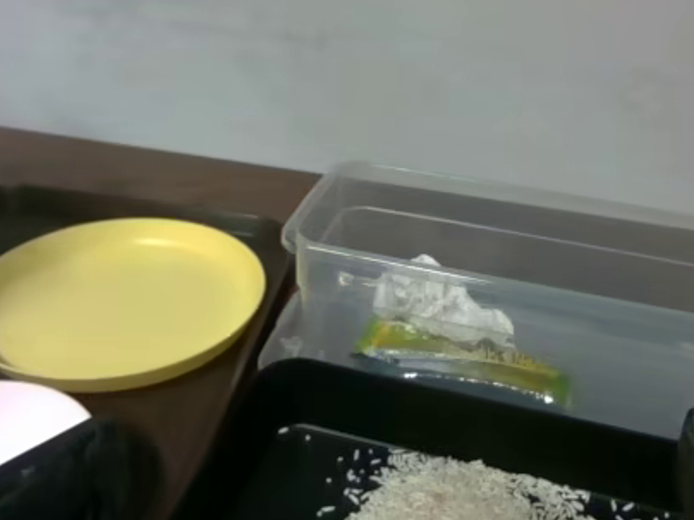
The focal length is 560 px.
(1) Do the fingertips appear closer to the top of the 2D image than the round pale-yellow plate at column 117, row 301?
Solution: No.
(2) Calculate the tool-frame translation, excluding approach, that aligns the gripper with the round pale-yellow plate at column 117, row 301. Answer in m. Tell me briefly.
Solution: Go 0.189m left and 0.114m down.
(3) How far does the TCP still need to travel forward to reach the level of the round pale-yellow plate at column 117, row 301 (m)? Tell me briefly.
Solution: Looks like 0.261m.
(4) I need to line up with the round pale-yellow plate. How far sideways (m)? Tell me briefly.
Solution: About 0.189m left, I think.
